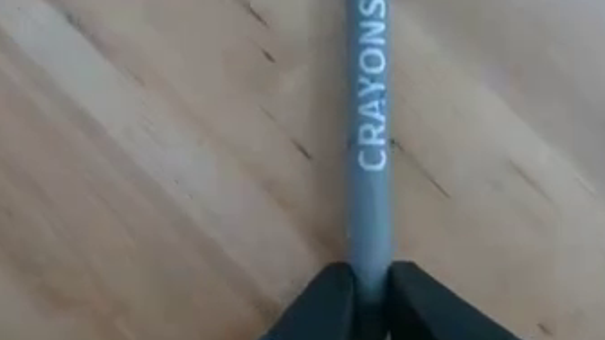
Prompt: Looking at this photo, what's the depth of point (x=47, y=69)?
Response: roughly 11.4 cm

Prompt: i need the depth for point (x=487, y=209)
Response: roughly 11.0 cm

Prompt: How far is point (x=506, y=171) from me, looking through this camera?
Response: roughly 11.0 cm

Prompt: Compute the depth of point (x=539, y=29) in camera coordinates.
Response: roughly 11.1 cm

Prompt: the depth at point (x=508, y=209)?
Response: roughly 11.0 cm

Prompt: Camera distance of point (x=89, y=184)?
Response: roughly 11.2 cm

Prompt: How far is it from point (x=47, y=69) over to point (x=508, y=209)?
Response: roughly 9.2 cm

